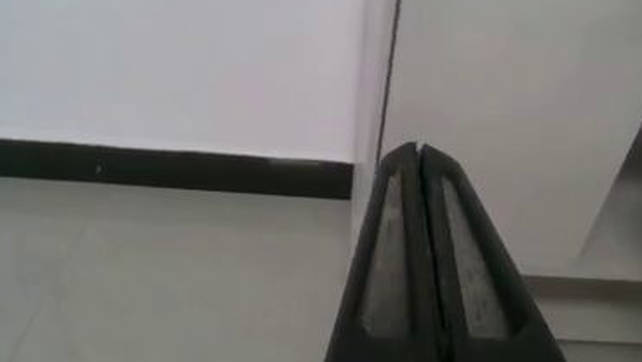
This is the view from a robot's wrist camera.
Prompt: Could you figure out which of the point at (547, 211) and the point at (169, 119) is farther away?
Response: The point at (169, 119)

Prompt: Depth-wise, which is further back, the point at (108, 145) or the point at (291, 16)?
Response: The point at (108, 145)

Prompt: Now find how far the point at (291, 16) is from the point at (108, 145). Report lengths in m.
Response: 0.334 metres

Prompt: What's the z-distance of the point at (167, 169) from the camera? Report lengths in m.
Response: 0.863 metres

Prompt: The point at (211, 61) — depth? Report lengths in m.
Response: 0.769 metres

Prompt: Report the depth value at the point at (136, 227). Report lengths in m.
Response: 0.819 metres

Prompt: Now find how far the point at (136, 227) is from the point at (167, 169). Report lengths in m.
Response: 0.098 metres

